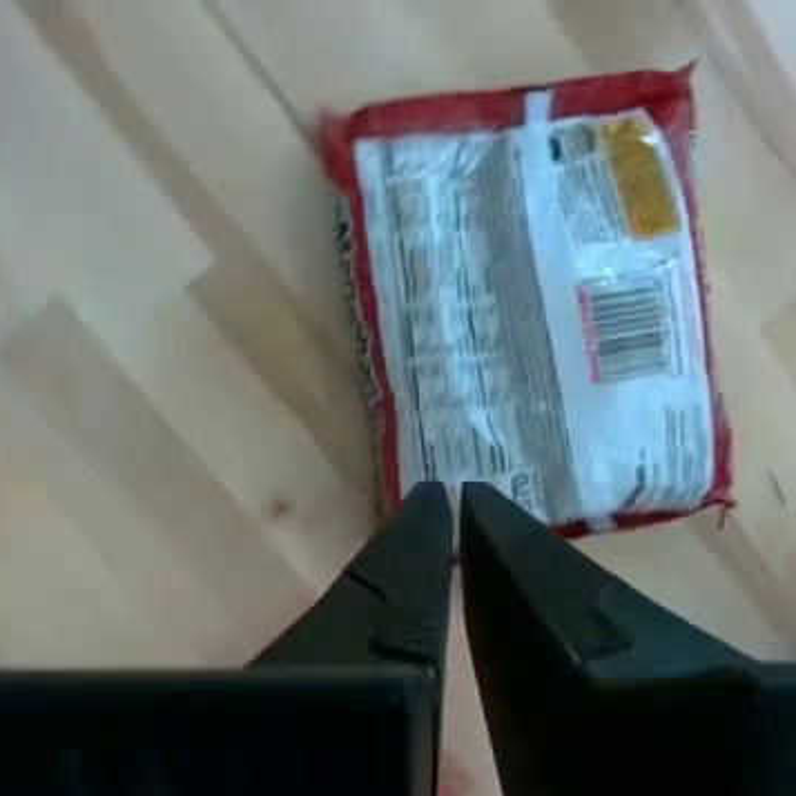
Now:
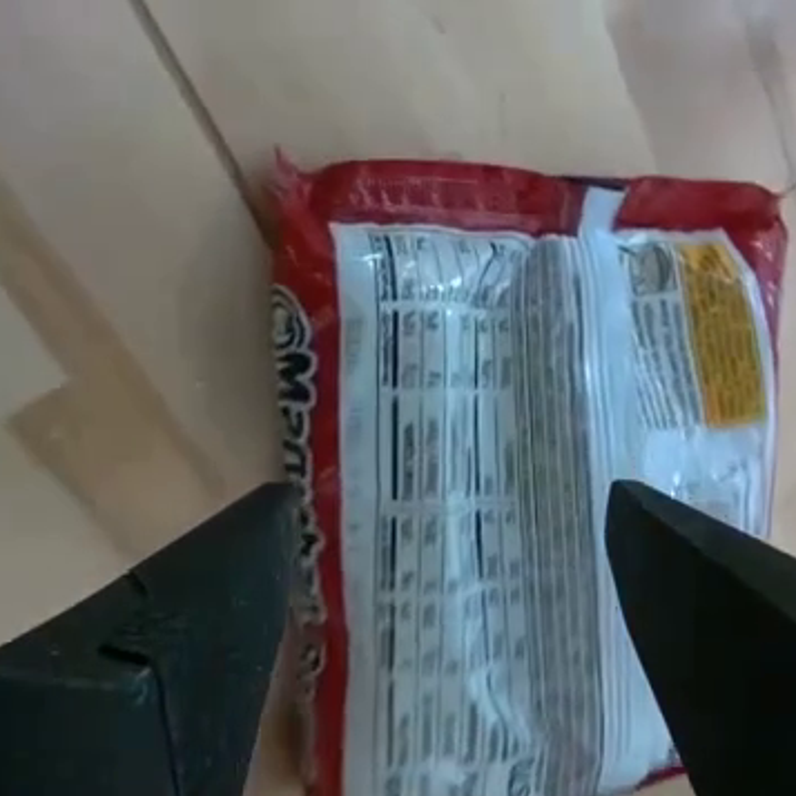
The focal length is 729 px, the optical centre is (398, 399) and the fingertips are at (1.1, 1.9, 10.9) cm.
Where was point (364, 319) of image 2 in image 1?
[376, 192]
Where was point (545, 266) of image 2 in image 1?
[498, 147]
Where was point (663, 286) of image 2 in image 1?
[591, 150]
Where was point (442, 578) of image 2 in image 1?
[442, 345]
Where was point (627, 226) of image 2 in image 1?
[565, 115]
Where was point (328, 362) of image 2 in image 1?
[359, 221]
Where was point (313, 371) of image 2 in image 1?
[351, 229]
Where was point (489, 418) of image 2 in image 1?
[470, 249]
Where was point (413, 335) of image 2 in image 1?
[407, 197]
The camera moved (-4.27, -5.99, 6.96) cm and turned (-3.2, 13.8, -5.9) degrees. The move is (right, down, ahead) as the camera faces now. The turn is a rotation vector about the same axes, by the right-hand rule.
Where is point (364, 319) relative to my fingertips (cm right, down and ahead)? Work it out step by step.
In image 1: (376, 192)
Lens distortion: small
Corrected for the turn = (376, 192) rotated by (3.2, -13.8, 5.9) degrees = (219, 129)
Disparity in y = 129 - 319 = -190 px
Pixels from centre = 129 - 399 = -270 px
Depth = (focal length × move down - pixels from centre × move ahead) / disparity = (729 × (-5.99) - (-270) × 6.96) / (-190) = (-4366.71 - (-1879.2)) / (-190) = -2487.51 / (-190) = 13.1 cm
Right of the camera = (x - centre x) × depth / focal length = (364 - 398) × 13.1 / 729 = -0.6 cm
Down from the camera = (y - centre y) × depth / focal length = (319 - 399) × 13.1 / 729 = -1.4 cm
Offset = (right, down, depth) - fingertips = (-0.6, -1.4, 13.1) - (1.1, 1.9, 10.9) = (-1.7, -3.3, 2.2) cm
Is that point where the fingertips would close? no
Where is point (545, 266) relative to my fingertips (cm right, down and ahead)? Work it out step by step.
In image 1: (498, 147)
Lens distortion: small
Corrected for the turn = (498, 147) rotated by (3.2, -13.8, 5.9) degrees = (350, 105)
Disparity in x = 350 - 545 = -195 px
Pixels from centre = 350 - 398 = -48 px
Depth = (focal length × move right - pixels from centre × move ahead) / disparity = (729 × (-4.27) - (-48) × 6.96) / (-195) = (-3112.83 - (-334.08)) / (-195) = -2778.75 / (-195) = 14.2 cm
Right of the camera = (x - centre x) × depth / focal length = (545 - 398) × 14.2 / 729 = 2.9 cm
Down from the camera = (y - centre y) × depth / focal length = (266 - 399) × 14.2 / 729 = -2.6 cm
Offset = (right, down, depth) - fingertips = (2.9, -2.6, 14.2) - (1.1, 1.9, 10.9) = (1.8, -4.5, 3.3) cm
Is that point where the fingertips would close? no
